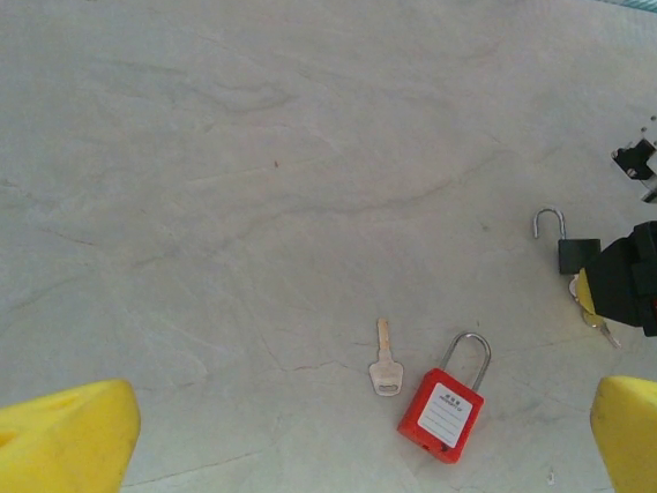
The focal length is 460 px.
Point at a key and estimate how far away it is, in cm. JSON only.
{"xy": [386, 373], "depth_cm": 30.9}
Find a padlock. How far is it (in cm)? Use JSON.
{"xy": [440, 417], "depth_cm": 28.4}
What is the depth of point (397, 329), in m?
0.325
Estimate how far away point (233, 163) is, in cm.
36.1
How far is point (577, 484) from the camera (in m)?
0.301
